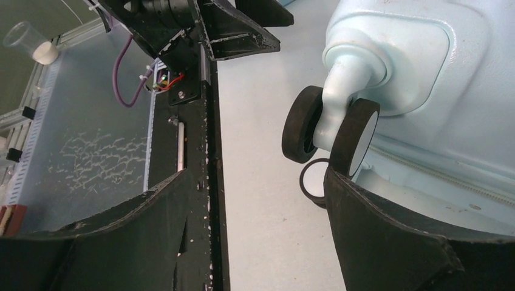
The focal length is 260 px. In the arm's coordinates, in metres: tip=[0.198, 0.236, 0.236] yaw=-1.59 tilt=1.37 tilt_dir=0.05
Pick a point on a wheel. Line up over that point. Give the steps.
Wheel: at (299, 150)
Going straight down, the gripper lands at: (314, 231)
Error right in the image ≈ 0.023 m, ignoring height (the point only appears left of the landing spot because of the viewpoint)
Error up in the image ≈ 0.023 m
Image right, in the arm's axes = (cos(yaw), sin(yaw)) = (cos(-1.59), sin(-1.59)) = (-0.019, -1.000)
Image up, in the arm's axes = (-sin(yaw), cos(yaw)) = (1.000, -0.019)
Move = error right * image right + error up * image up = 0.023 * (-0.019, -1.000) + 0.023 * (1.000, -0.019) = (0.023, -0.023) m
Target = tip + move = (0.198, 0.236) + (0.023, -0.023) = (0.221, 0.213) m
Distance to move = sqrt(0.023^2 + (-0.023)^2) = 0.033 m
Lined up already (within 0.02 m)? 0.033 >= 0.02, so no
